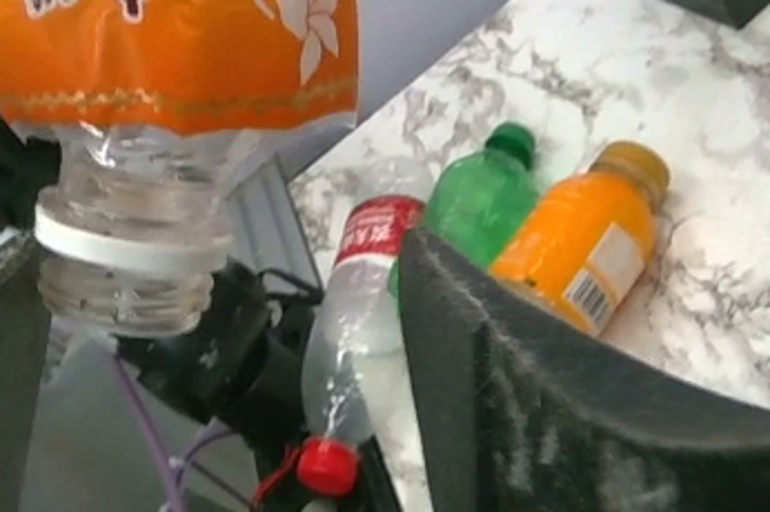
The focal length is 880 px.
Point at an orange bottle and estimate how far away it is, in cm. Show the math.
Pixel: (579, 252)
Edge pixels: (547, 194), (643, 266)
Size in pixels = √((643 − 547)² + (266 − 194)²) = 120 px
Actual size ≈ 6.0 cm
Distance = focal length × actual size ÷ size in pixels = 880 × 6.0 ÷ 120 = 44.0 cm
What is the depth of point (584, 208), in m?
0.452
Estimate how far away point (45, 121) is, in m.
0.126
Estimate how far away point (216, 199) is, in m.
0.128
